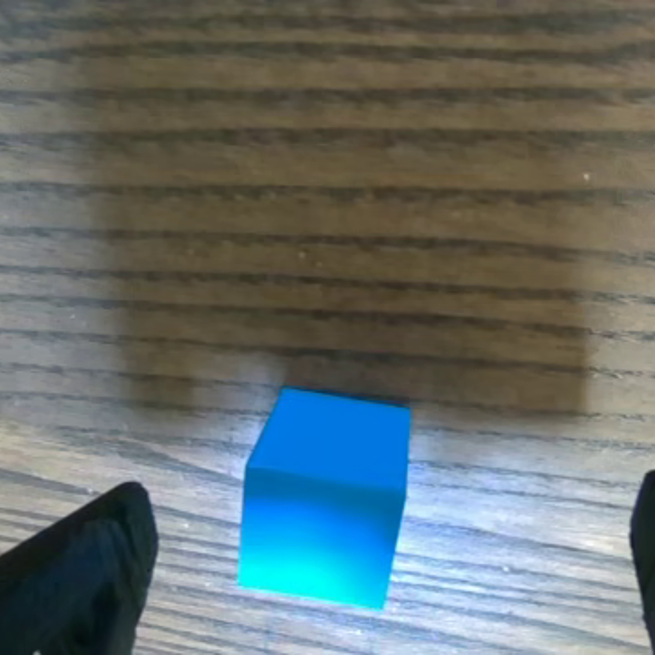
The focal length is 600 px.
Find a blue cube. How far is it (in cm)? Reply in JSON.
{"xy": [326, 481], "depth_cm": 9.6}
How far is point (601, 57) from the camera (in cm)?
9.8
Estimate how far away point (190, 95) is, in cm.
10.4
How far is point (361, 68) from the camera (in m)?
0.101
